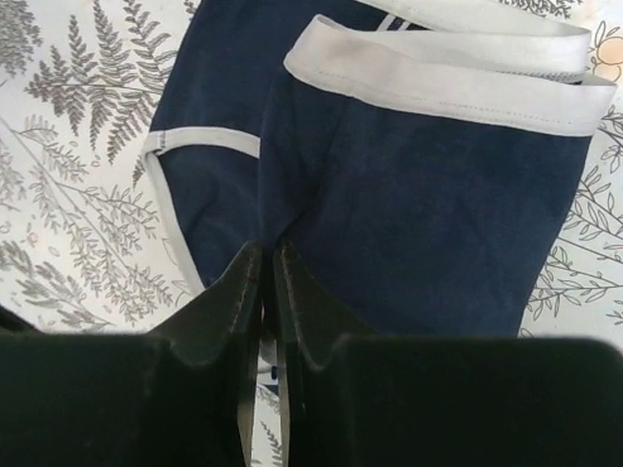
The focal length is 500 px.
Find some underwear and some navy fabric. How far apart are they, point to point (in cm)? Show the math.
Underwear: pixel (356, 109), depth ≈ 16.5 cm
Navy fabric: pixel (425, 218), depth ≈ 16.6 cm
Difference in the image plane ≈ 4.3 cm
Depth difference = 16.6 - 16.5 = 0.1 cm
Distance = sqrt(difference in the image plane^2 + depth difference^2) = sqrt(4.3^2 + 0.1^2) = 4.3 cm
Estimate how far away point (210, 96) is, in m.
0.22
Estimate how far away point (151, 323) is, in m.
0.28
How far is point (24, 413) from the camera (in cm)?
3.1
